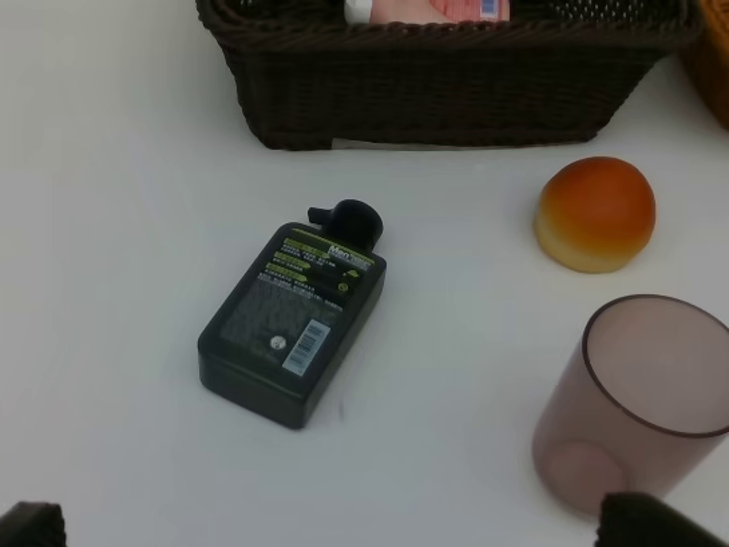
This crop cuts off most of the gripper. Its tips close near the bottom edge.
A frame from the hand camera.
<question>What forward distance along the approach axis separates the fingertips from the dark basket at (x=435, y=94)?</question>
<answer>406 mm ahead.</answer>
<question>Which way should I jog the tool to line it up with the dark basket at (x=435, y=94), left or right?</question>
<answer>I'm going with right.</answer>
